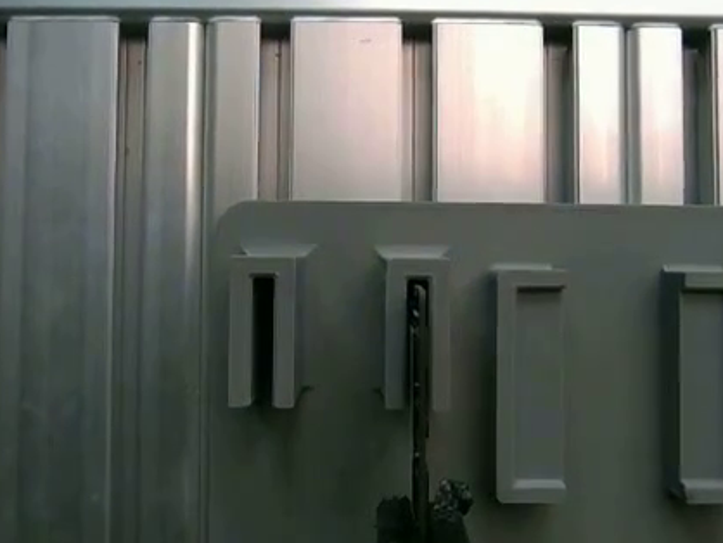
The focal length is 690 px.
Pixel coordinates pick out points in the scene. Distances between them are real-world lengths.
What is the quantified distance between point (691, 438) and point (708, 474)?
0.033 ft

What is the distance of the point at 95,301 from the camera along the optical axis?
7.39 inches

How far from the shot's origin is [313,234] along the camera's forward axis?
0.182 metres

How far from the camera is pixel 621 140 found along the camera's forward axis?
19.0 cm

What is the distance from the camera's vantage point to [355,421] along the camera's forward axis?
184 mm

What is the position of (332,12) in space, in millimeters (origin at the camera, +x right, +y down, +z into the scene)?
(-8, -72, 187)

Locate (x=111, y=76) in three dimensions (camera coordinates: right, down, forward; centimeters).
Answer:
(-6.9, -5.4, 18.6)

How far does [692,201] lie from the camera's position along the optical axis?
0.193 metres

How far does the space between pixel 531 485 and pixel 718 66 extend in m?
0.127

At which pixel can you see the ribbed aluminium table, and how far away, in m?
(21, 287), 0.187 m

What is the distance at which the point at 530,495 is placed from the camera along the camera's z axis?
17.4 cm

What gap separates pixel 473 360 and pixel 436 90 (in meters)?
0.074

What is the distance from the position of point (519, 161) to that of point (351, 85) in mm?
51

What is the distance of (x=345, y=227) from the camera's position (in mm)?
182

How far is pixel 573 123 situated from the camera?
189mm
